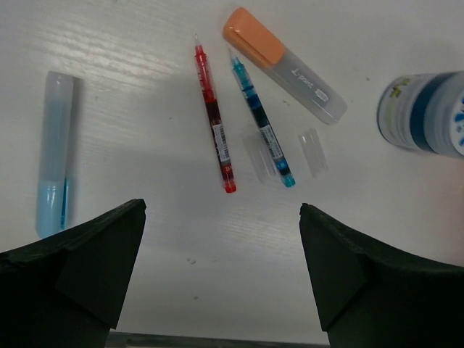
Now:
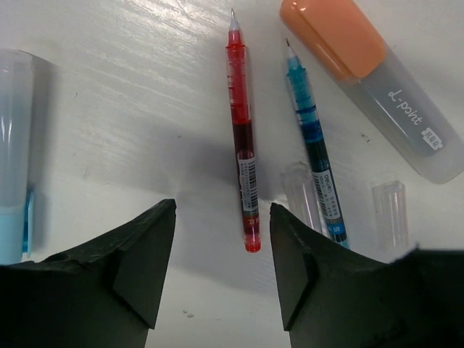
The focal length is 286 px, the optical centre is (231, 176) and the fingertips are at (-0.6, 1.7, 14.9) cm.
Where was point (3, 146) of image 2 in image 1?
[54, 134]
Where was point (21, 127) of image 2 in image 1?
[65, 124]
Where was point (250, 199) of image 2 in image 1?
[224, 152]
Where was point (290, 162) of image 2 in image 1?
[244, 125]
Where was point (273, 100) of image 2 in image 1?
[227, 86]
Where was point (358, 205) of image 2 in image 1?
[292, 147]
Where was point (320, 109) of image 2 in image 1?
[256, 87]
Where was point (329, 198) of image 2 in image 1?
[273, 143]
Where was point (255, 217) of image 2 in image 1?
[229, 165]
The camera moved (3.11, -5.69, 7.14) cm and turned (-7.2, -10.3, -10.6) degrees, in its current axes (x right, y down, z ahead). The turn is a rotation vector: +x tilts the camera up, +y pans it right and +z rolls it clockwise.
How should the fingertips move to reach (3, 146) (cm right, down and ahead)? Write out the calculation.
Match in image 1: (54, 134)
Lens distortion: small
Without the rotation = (54, 134) rotated by (7.2, 10.3, 10.6) degrees = (127, 76)
Disparity in x = 127 - 3 = 124 px
Pixels from centre = 127 - 231 = -104 px
Depth = (focal length * move right - pixels from centre * move ahead) / disparity = (286 * 3.11 - (-104) * 7.14) / 124 = (889.46 - (-742.56)) / 124 = 1632.02 / 124 = 13.2 cm
Right of the camera ≈ -10.7 cm
Down from the camera ≈ -1.4 cm
From the fingertips = (right, down, depth) - fingertips = (-10.7, -1.4, 13.2) - (-0.6, 1.7, 14.9) = (-10.1, -3.1, -1.7) cm
Between the fingers? no
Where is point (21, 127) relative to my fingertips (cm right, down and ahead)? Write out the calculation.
Match in image 1: (65, 124)
Lens distortion: small
Without the rotation = (65, 124) rotated by (7.2, 10.3, 10.6) degrees = (138, 67)
Disparity in x = 138 - 21 = 117 px
Pixels from centre = 138 - 231 = -93 px
Depth = (focal length * move right - pixels from centre * move ahead) / disparity = (286 * 3.11 - (-93) * 7.14) / 117 = (889.46 - (-664.02)) / 117 = 1553.48 / 117 = 13.3 cm
Right of the camera ≈ -10.0 cm
Down from the camera ≈ -2.3 cm
From the fingertips = (right, down, depth) - fingertips = (-10.0, -2.3, 13.3) - (-0.6, 1.7, 14.9) = (-9.4, -4.0, -1.6) cm
Between the fingers? no
